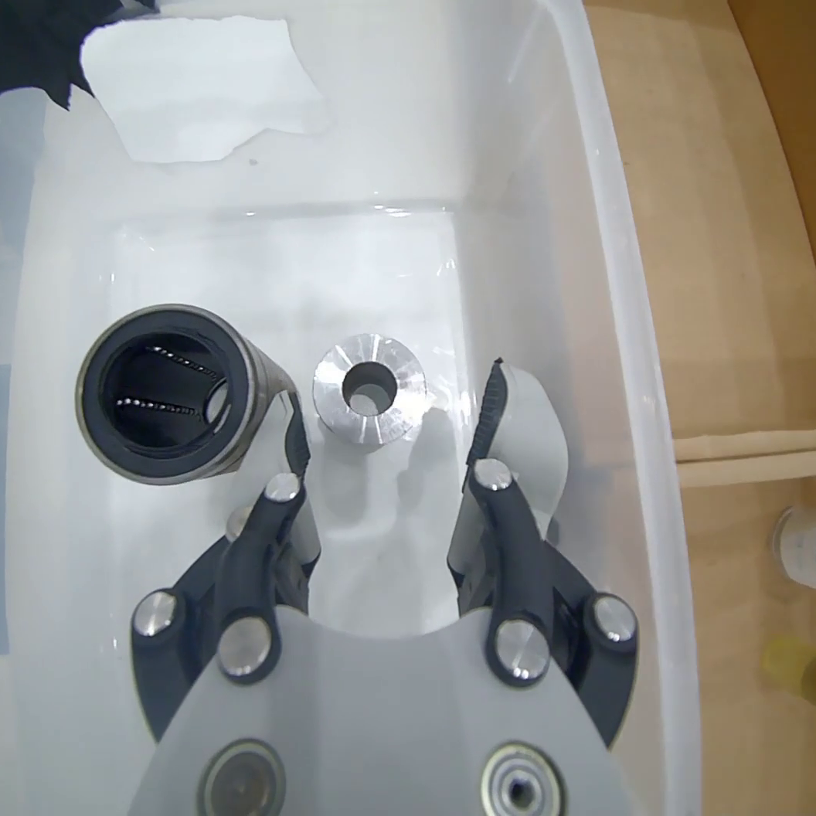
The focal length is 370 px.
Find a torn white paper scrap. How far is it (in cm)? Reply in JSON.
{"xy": [197, 85], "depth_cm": 11.5}
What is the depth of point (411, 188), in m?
0.177
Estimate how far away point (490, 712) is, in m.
0.051
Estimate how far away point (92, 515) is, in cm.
15.9
